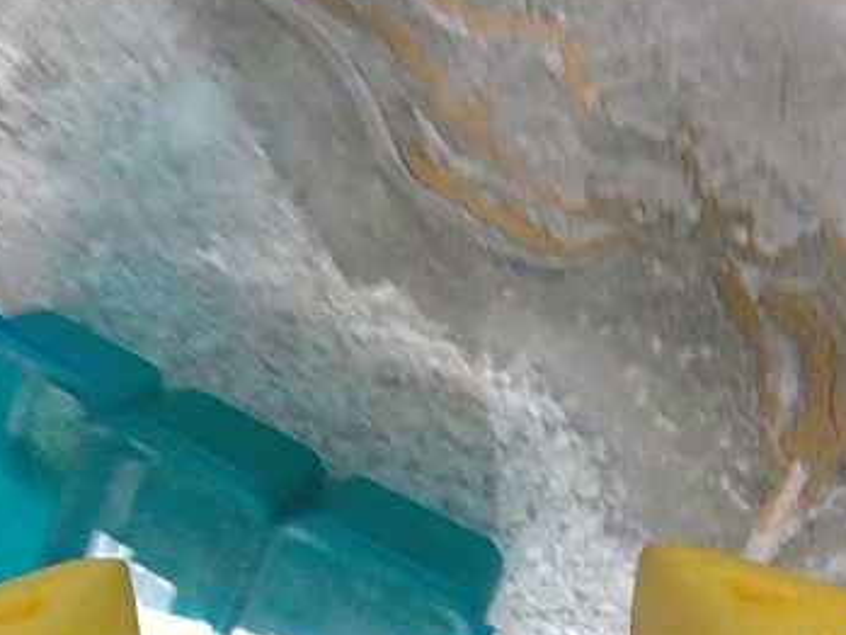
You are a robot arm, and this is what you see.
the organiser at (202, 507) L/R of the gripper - left
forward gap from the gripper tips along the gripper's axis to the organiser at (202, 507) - 1.0 inches
